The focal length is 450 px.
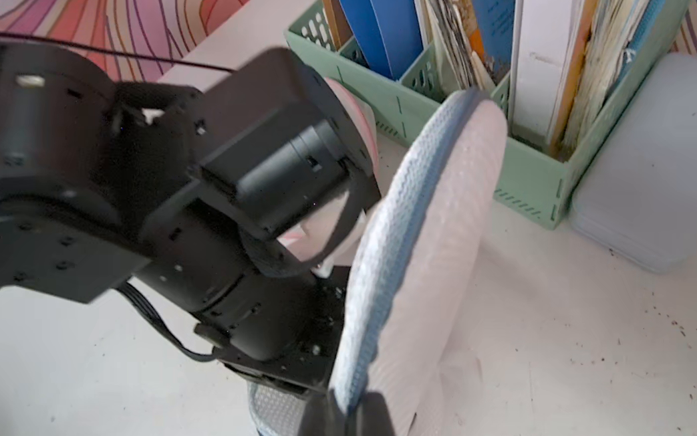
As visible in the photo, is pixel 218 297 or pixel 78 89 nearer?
pixel 78 89

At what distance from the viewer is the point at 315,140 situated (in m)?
0.185

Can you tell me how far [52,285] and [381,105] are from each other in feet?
1.114

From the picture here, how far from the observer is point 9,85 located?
0.160 meters

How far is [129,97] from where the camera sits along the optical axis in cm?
20.3

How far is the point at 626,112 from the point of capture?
0.404 meters

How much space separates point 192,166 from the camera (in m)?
0.180

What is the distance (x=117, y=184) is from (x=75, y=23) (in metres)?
0.533

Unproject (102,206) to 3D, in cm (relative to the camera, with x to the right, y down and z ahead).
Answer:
(-9.0, -0.5, 16.7)

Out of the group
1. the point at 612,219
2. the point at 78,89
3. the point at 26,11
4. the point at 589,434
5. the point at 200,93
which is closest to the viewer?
the point at 78,89

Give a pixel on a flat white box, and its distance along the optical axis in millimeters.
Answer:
(665,165), 373 millimeters

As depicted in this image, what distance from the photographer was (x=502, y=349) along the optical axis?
372 millimetres

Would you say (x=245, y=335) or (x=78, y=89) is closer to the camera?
(x=78, y=89)

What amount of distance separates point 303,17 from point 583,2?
315mm

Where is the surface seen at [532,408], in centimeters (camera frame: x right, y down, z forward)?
(13.7, 13.0, 34.9)

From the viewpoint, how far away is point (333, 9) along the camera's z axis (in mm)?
415

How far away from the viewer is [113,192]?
0.176m

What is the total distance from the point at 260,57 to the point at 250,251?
92 mm
